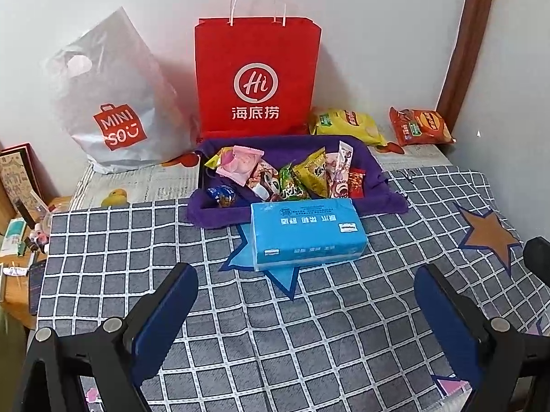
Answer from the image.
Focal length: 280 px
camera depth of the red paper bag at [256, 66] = 47.6 cm
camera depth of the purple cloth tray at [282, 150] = 59.0 cm
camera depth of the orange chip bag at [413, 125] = 70.0 cm
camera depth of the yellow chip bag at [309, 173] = 45.8 cm
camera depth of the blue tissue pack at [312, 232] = 37.3 cm
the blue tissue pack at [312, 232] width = 9.5 cm
